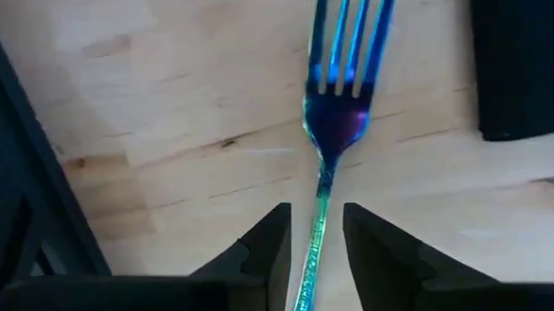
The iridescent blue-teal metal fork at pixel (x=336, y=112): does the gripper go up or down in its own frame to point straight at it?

Up

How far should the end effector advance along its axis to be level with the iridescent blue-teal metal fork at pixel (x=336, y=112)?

1.2 cm

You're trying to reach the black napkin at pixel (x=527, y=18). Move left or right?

Right

